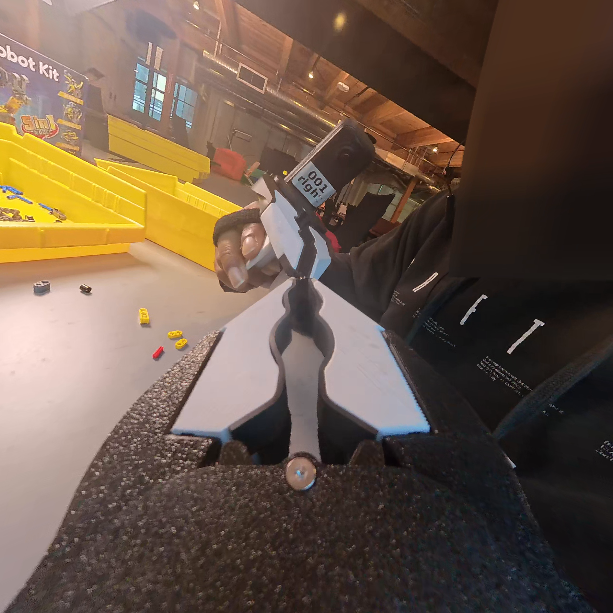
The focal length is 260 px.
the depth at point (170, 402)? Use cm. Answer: 7.0 centimetres
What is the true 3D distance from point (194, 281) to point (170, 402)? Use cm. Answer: 39.9 centimetres
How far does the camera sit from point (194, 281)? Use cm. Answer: 43.4 centimetres
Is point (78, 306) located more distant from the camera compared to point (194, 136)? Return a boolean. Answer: false
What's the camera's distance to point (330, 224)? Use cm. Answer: 462.7 centimetres
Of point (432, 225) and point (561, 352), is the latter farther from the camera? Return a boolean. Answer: false
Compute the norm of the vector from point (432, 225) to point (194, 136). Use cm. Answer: 558.2 centimetres
